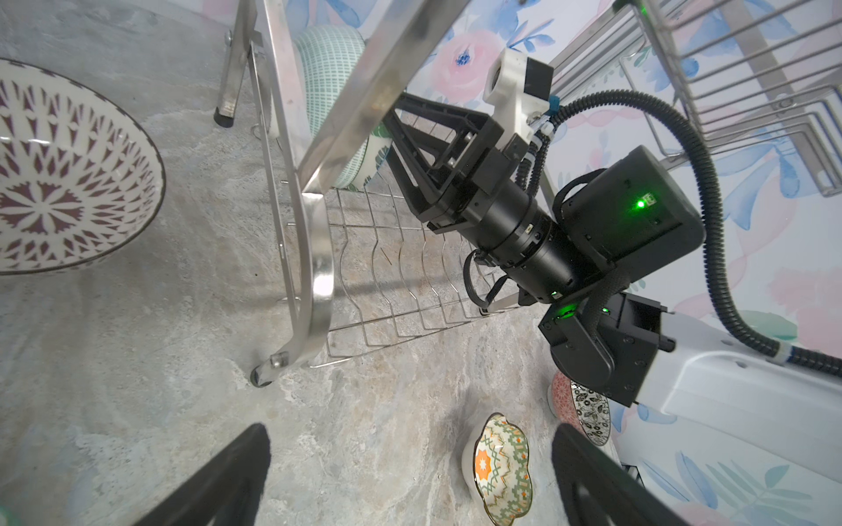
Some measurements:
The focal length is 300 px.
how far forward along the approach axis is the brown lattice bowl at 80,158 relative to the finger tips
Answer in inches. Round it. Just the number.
6

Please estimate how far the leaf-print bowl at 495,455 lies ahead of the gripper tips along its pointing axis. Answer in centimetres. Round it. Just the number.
16

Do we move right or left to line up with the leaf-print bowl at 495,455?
right

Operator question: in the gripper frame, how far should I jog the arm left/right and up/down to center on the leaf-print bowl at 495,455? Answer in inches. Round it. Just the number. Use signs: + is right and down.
[4, 10]

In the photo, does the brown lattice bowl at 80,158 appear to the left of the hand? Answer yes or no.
yes

